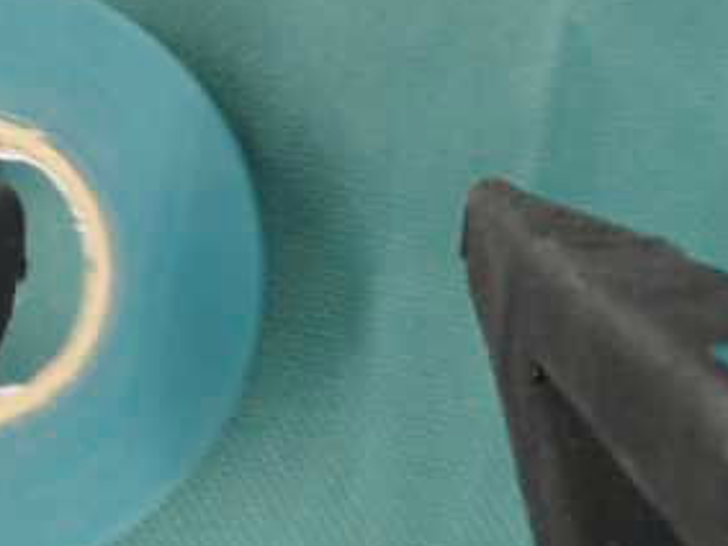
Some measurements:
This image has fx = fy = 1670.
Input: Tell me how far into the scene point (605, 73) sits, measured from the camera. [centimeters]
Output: Roughly 20.9cm from the viewpoint.
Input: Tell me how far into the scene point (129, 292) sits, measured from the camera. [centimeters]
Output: Roughly 19.3cm from the viewpoint.
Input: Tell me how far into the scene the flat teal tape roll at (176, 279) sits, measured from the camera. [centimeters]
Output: Roughly 19.3cm from the viewpoint.
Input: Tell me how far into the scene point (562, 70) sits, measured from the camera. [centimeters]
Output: Roughly 20.9cm from the viewpoint.
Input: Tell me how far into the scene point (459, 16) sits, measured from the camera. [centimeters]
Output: Roughly 21.0cm from the viewpoint.
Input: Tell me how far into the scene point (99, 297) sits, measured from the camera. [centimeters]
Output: Roughly 19.3cm from the viewpoint.
